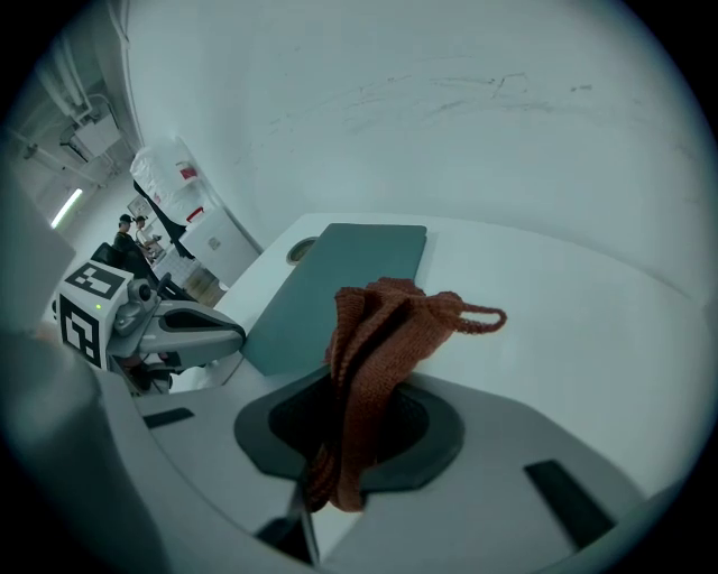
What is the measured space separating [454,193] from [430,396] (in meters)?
0.241

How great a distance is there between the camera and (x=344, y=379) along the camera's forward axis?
0.077 meters

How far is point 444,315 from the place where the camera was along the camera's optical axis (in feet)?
0.245

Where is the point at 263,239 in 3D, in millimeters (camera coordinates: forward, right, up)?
(749, -463, 215)

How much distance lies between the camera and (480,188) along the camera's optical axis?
0.172 m

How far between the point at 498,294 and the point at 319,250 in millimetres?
215

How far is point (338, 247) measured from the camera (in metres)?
0.220

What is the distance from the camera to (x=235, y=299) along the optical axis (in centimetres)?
24.1

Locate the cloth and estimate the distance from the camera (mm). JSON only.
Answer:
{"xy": [375, 341], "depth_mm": 83}

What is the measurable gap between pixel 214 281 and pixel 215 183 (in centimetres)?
207.3

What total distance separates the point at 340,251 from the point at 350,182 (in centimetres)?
15.4

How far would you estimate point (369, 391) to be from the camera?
68 mm

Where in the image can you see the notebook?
(334, 286)

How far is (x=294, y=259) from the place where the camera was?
0.845ft

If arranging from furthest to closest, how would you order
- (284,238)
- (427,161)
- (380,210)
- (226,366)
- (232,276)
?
1. (232,276)
2. (284,238)
3. (380,210)
4. (427,161)
5. (226,366)

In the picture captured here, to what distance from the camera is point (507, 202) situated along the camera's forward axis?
0.162 m

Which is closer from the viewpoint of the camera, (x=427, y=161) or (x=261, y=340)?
(x=261, y=340)

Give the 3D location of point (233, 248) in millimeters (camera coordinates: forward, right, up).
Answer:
(830, -707, 200)

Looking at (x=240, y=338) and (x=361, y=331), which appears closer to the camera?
(x=361, y=331)
